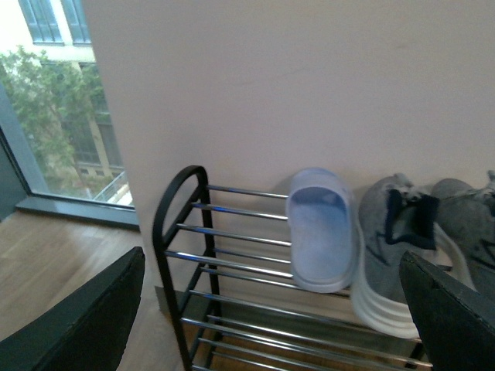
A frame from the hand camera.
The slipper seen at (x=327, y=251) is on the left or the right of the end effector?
right

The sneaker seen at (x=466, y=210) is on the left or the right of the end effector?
right

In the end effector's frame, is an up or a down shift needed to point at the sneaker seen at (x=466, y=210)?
down

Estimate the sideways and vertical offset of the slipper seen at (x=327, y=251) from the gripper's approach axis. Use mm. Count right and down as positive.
[99, 212]

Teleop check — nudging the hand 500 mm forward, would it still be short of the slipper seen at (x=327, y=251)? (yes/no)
no

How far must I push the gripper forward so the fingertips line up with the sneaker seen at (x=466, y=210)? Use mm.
214

